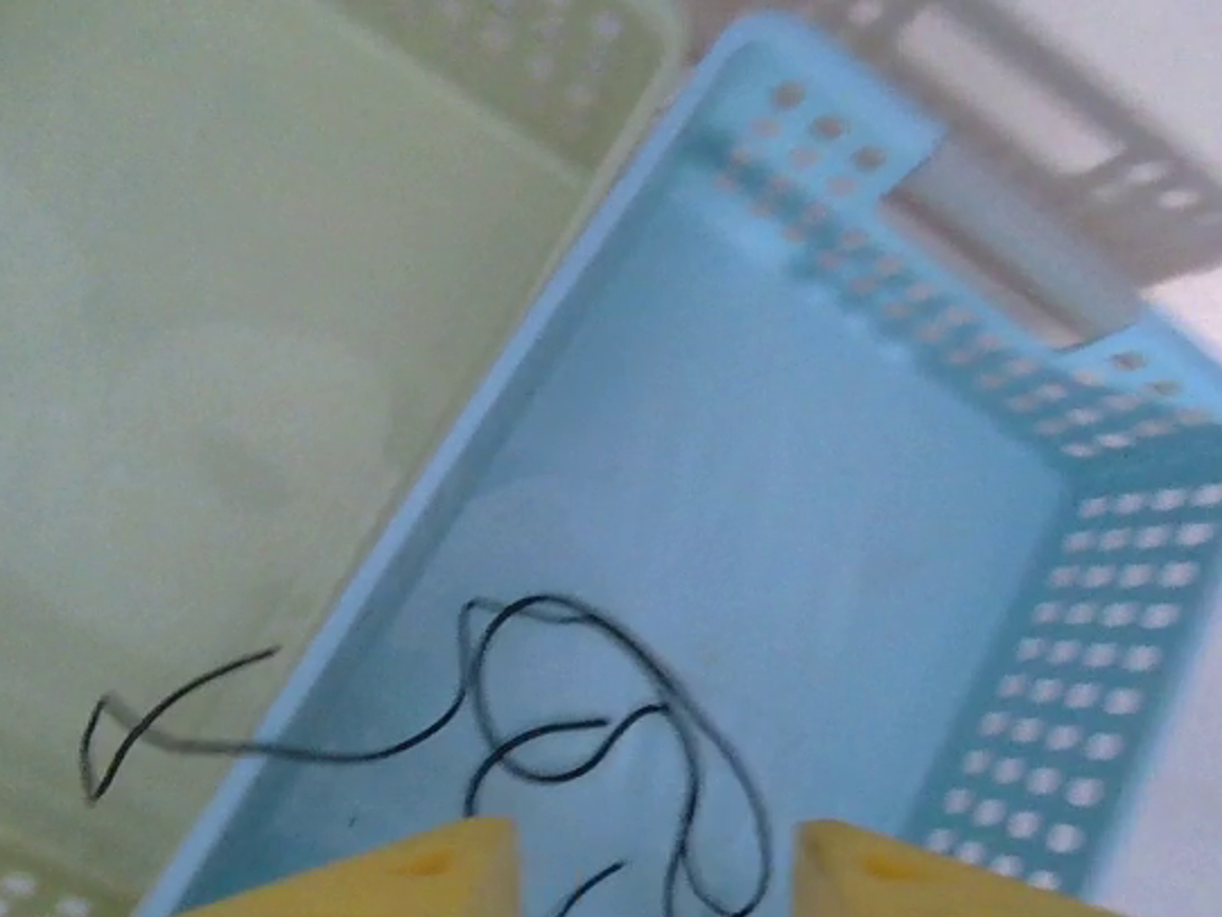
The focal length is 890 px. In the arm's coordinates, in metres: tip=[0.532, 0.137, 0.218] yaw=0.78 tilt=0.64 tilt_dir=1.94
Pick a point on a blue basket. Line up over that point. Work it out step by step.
Blue basket: at (922, 540)
Where the gripper would land: (478, 714)
Offset right in the image ≈ 0.157 m
Offset up in the image ≈ 0.060 m
Image right, in the arm's axes = (cos(yaw), sin(yaw)) = (cos(0.78), sin(0.78)) = (0.711, 0.703)
Image up, in the arm's axes = (-sin(yaw), cos(yaw)) = (-0.703, 0.711)
Move = offset right · image right + offset up · image up = 0.157 · (0.711, 0.703) + 0.060 · (-0.703, 0.711) = (0.069, 0.153) m
Goal = tip + move = (0.532, 0.137) + (0.069, 0.153) = (0.601, 0.290) m
Distance to move = √(0.069² + 0.153²) = 0.168 m
Lined up before the move (within 0.02 m)? 0.168 ≥ 0.02, so no
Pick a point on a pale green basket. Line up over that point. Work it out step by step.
Pale green basket: at (245, 236)
Where the gripper would land: (478, 714)
Offset right in the image ≈ -0.075 m
Offset up in the image ≈ 0.145 m
Image right, in the arm's axes = (cos(yaw), sin(yaw)) = (cos(0.78), sin(0.78)) = (0.711, 0.703)
Image up, in the arm's axes = (-sin(yaw), cos(yaw)) = (-0.703, 0.711)
Move = offset right · image right + offset up · image up = -0.075 · (0.711, 0.703) + 0.145 · (-0.703, 0.711) = (-0.155, 0.050) m
Goal = tip + move = (0.532, 0.137) + (-0.155, 0.050) = (0.377, 0.187) m
Distance to move = √((-0.155)² + 0.050²) = 0.163 m
Lined up before the move (within 0.02 m)? 0.163 ≥ 0.02, so no
